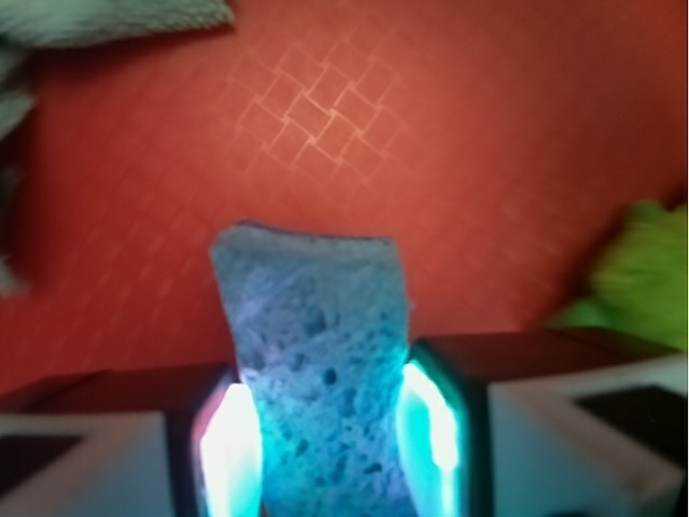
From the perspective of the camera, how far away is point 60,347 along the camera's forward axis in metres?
0.093

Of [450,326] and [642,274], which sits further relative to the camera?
[450,326]

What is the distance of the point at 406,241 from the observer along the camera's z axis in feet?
0.305

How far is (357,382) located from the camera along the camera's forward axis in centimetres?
7.4

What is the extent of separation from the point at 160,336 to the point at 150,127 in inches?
2.11

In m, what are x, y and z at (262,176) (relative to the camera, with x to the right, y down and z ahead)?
(-0.016, -0.022, 0.088)

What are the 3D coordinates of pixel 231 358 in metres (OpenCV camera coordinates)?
(-0.026, 0.025, 0.095)

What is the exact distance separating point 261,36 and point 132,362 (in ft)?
0.297

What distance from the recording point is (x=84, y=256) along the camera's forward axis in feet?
0.293

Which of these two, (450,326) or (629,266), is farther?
(450,326)

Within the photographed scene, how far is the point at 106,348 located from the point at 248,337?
0.048 meters

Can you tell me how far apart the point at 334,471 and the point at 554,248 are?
0.082m

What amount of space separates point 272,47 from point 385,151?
3.7cm

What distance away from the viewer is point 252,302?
0.073m

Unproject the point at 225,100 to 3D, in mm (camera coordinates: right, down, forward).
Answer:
(-25, -40, 85)

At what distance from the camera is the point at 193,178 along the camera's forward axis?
3.45 inches

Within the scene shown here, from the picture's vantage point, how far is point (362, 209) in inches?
3.59

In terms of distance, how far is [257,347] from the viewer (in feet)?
0.243

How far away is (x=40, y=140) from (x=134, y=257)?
3.8 centimetres

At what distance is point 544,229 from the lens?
0.311 feet
